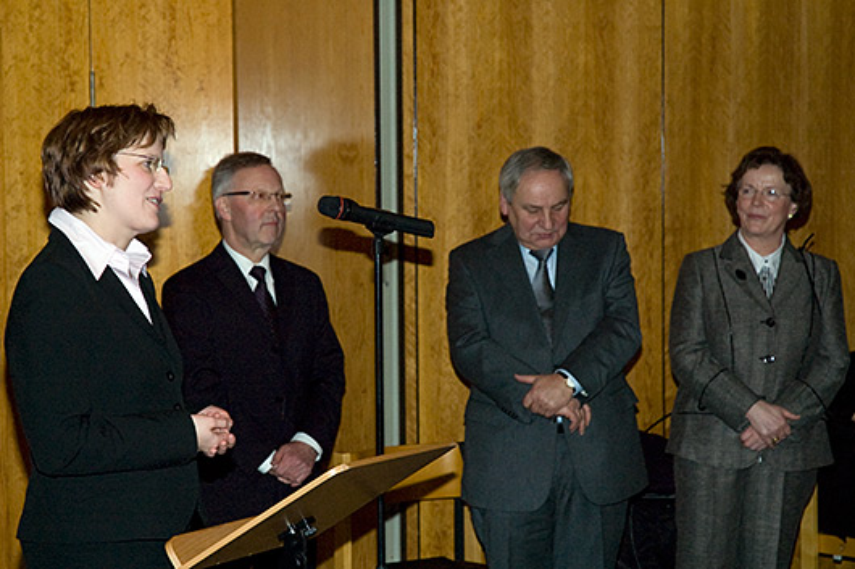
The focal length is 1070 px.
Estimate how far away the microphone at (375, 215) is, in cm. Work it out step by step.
Edge pixels: (316, 203), (434, 235)
Physical size across the line of sight ≈ 32.0 cm
Size in the image = √((434 − 316)² + (235 − 203)²) = 122 px
Distance = focal length × physical size ÷ size in the image = 1070 × 32.0 ÷ 122 = 280.7 cm
